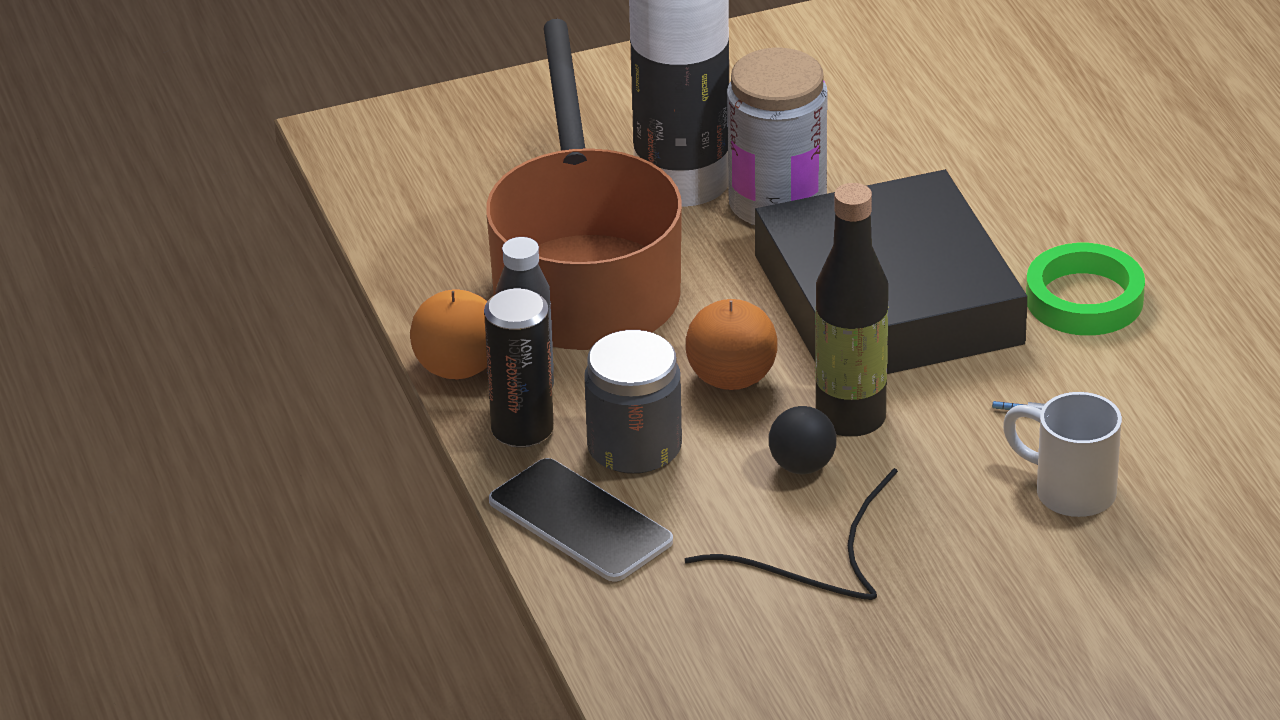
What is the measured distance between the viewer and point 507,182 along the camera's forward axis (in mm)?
3600

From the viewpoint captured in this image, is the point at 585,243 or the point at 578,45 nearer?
the point at 585,243

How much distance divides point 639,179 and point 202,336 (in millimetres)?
1525

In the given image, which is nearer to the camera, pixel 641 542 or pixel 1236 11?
pixel 641 542

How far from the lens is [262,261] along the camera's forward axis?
516.2 cm

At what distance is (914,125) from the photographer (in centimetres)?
380.6

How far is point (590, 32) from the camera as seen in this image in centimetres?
555.1

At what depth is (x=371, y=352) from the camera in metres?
5.01

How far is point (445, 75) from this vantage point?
5.48 m

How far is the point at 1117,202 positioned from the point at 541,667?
3.680 feet

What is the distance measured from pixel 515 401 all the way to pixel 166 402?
1.60 metres

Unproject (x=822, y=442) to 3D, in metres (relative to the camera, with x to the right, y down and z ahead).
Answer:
(0.151, 0.068, 3.382)

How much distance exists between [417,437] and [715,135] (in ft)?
4.20

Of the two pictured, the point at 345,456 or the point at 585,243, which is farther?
the point at 345,456

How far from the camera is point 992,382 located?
11.500 ft

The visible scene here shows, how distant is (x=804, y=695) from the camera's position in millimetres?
3204

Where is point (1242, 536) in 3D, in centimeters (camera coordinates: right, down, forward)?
(49.1, 14.4, 334.0)
